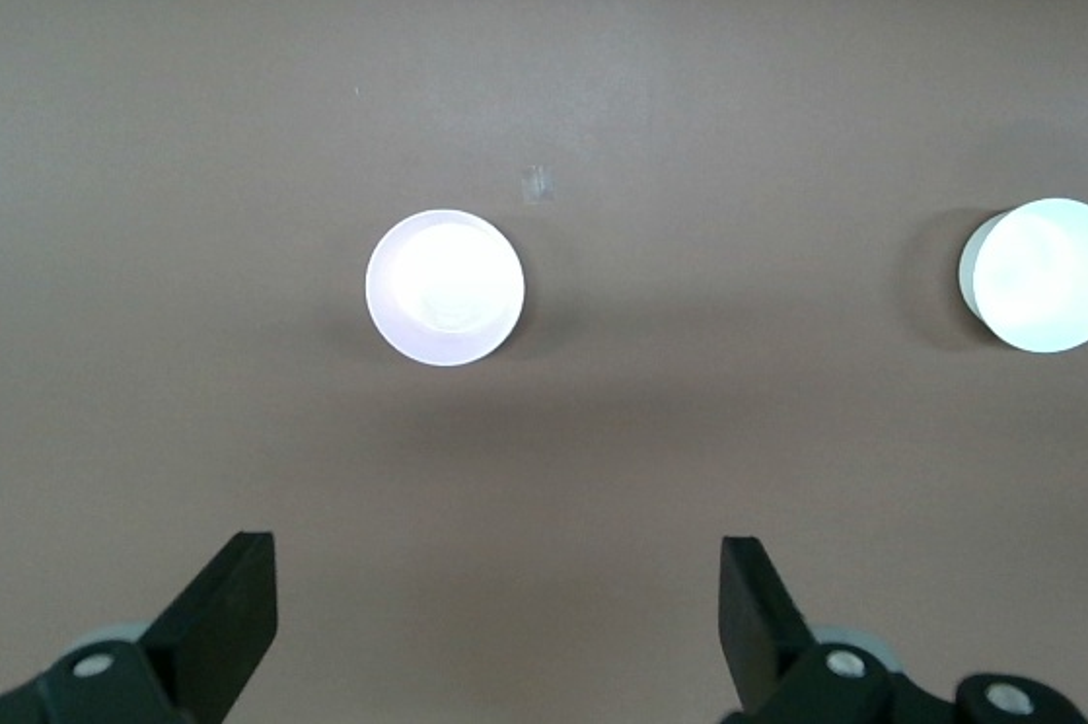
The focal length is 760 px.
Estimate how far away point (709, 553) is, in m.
0.63
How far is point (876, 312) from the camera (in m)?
0.61
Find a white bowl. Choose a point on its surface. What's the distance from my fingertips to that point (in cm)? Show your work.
Where the fingertips would meet: at (501, 550), depth ≈ 16.4 cm
White bowl: at (446, 285), depth ≈ 60.6 cm
Ahead = object depth - fingertip depth = 60.6 - 16.4 = 44.2 cm
Right of the fingertips ≈ -7.2 cm
Down from the fingertips ≈ -4.6 cm
Straight-line distance = sqrt(ahead^2 + right^2 + down^2) = sqrt(44.2^2 + (-7.2)^2 + (-4.6)^2) = 45.0 cm
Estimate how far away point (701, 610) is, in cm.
63.5
